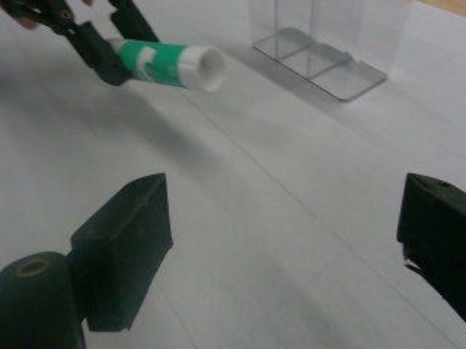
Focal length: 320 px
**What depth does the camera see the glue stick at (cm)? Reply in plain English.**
The camera is separated from the glue stick by 18 cm.

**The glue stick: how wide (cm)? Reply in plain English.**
The width across the glue stick works out to 2 cm.

